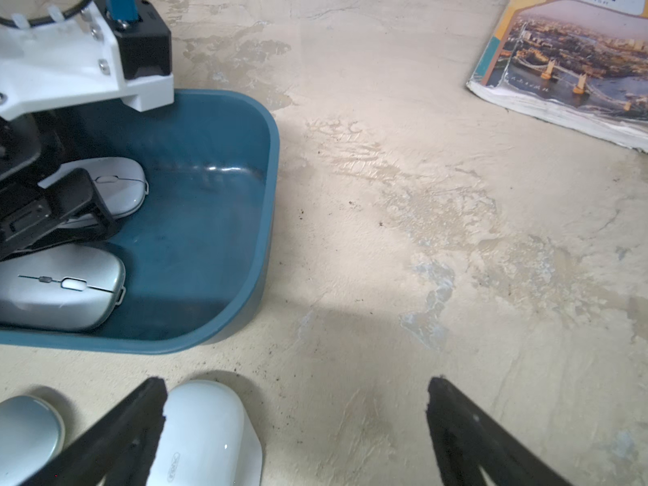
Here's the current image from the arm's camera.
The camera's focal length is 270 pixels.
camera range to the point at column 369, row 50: 31.6cm
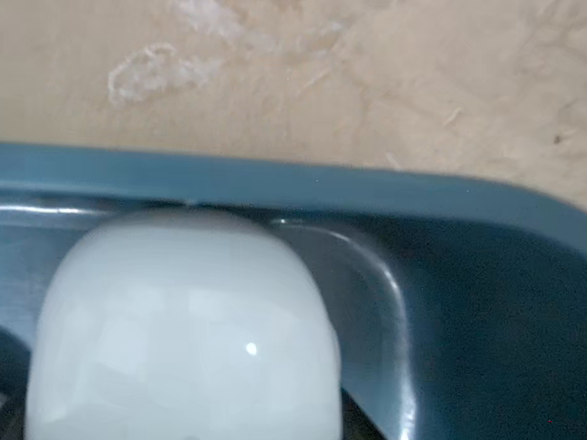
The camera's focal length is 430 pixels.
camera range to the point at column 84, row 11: 10.5cm
